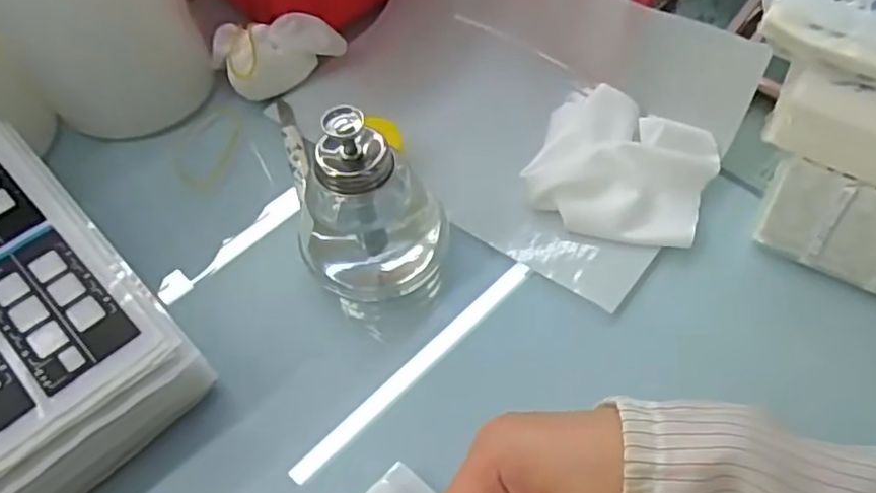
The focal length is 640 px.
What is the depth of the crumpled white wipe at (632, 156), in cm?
39.3
